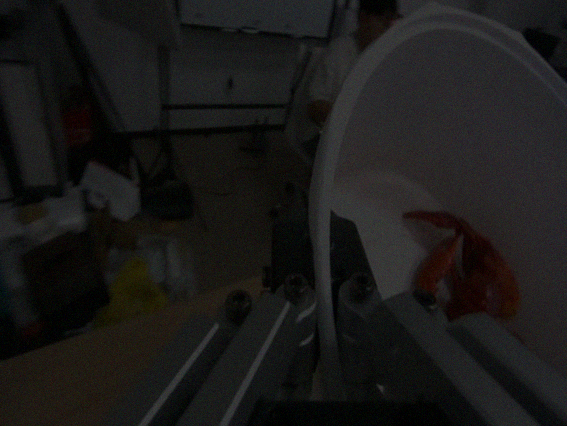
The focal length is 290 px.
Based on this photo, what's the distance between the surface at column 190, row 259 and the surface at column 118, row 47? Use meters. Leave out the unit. 1.44
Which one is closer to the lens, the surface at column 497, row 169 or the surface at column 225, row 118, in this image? surface at column 497, row 169
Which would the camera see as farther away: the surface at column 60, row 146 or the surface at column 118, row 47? surface at column 118, row 47
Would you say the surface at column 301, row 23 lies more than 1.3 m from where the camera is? Yes
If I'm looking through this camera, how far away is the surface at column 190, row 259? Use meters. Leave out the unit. 1.69
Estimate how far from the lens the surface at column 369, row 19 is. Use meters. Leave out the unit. 1.75
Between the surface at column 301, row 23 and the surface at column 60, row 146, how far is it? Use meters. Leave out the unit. 2.15
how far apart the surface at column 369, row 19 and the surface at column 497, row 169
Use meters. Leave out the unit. 1.82
